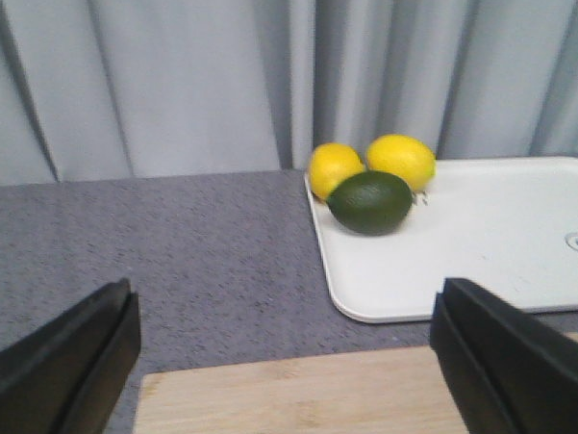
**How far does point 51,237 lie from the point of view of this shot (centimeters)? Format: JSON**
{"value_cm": 49.3}

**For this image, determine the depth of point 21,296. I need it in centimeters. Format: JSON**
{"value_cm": 42.1}

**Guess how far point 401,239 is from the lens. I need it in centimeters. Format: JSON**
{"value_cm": 49.3}

